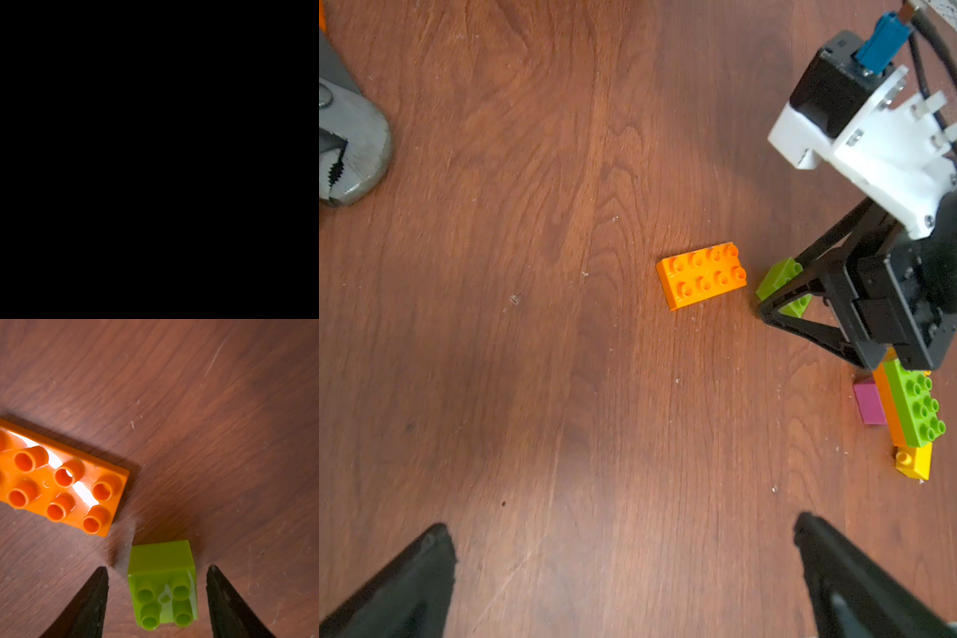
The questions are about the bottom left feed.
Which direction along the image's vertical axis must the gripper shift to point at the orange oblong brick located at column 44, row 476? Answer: Up.
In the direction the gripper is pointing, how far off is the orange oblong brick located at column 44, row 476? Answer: 0.010 metres.
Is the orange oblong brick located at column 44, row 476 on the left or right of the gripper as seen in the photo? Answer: Left.
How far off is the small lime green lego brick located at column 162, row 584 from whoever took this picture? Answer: 0.086 metres.
